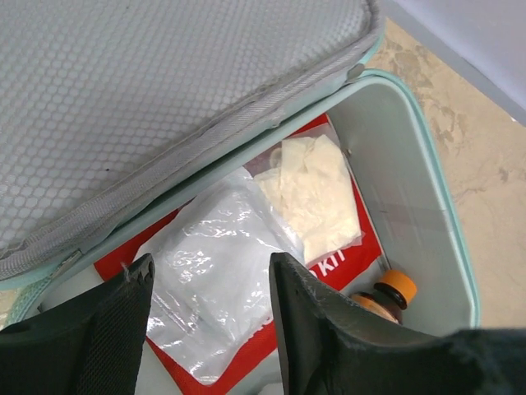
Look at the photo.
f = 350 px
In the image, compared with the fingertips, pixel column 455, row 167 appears higher.
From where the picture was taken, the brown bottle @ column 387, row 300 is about 28.1 cm away.
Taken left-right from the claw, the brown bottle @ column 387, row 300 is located 12.8 cm right.
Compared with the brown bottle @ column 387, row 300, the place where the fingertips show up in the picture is higher.
